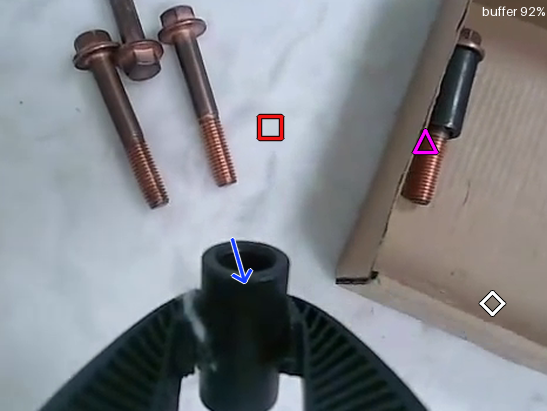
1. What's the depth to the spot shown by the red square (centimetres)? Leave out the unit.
23.0
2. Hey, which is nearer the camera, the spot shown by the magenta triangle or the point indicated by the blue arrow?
point indicated by the blue arrow
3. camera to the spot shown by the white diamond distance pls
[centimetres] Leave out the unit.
22.6
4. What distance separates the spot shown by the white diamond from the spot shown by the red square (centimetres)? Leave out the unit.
12.1
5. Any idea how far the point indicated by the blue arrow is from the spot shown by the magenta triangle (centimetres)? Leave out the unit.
13.8
